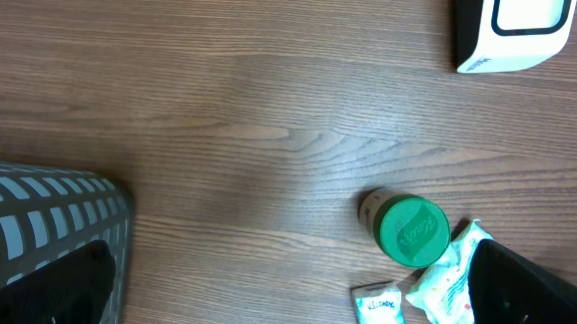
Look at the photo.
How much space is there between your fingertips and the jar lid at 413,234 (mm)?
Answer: It's 245 millimetres.
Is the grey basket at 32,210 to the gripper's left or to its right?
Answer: My answer: left.
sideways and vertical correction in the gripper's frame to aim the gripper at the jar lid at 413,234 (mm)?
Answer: Aligning the claw with the jar lid at 413,234 in the gripper's own frame takes 131 millimetres to the right and 132 millimetres down.
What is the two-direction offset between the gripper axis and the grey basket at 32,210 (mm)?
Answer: Move the gripper 149 millimetres to the left and 53 millimetres down.
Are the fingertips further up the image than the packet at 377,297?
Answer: Yes.
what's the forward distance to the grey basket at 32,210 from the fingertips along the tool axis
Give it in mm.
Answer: 91 millimetres in the pointing direction.
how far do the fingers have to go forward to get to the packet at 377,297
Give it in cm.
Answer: 17.3 centimetres more.
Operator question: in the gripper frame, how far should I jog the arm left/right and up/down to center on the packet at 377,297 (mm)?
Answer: The alignment correction needed for the packet at 377,297 in the gripper frame is 117 millimetres to the right and 232 millimetres down.
